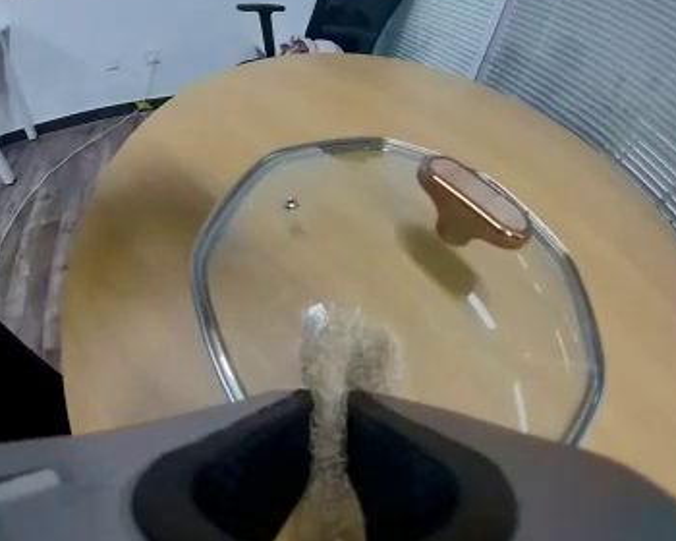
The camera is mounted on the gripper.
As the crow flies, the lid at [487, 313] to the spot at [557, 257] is 0.129 metres.
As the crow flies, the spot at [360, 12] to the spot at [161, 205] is 1.455 metres.
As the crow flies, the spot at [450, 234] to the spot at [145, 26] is 2.094 metres.
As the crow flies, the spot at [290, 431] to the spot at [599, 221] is 0.467 metres.
